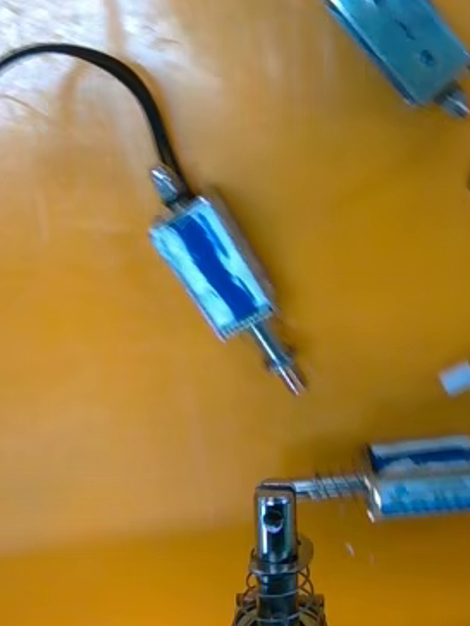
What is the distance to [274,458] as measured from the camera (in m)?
0.18

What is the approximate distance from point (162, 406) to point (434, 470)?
2.82 inches

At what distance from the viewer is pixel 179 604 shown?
20.0 centimetres

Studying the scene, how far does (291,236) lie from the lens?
0.16 meters

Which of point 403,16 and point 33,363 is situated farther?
point 33,363

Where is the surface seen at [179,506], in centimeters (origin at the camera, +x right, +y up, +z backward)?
(-1.5, -5.4, -18.8)

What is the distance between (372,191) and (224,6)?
0.05m

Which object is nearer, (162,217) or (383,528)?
(162,217)

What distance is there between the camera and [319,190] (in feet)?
0.51

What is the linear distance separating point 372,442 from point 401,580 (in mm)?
49

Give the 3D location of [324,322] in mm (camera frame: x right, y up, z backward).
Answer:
(22, -2, -168)

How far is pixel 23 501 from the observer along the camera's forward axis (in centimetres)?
18.9

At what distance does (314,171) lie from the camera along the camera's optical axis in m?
0.15

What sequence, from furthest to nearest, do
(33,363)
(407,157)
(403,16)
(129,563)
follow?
(129,563)
(33,363)
(407,157)
(403,16)

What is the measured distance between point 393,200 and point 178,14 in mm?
62

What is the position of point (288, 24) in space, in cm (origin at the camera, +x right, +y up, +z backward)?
(1.1, 6.1, -14.5)

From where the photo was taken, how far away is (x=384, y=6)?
130mm

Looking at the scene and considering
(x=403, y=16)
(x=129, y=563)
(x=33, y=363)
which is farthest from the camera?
(x=129, y=563)

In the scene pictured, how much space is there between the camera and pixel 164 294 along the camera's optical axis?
0.546ft

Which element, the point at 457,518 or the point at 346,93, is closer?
the point at 346,93

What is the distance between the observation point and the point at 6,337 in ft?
0.56

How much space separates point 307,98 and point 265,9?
2.0 cm

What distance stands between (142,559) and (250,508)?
0.118ft
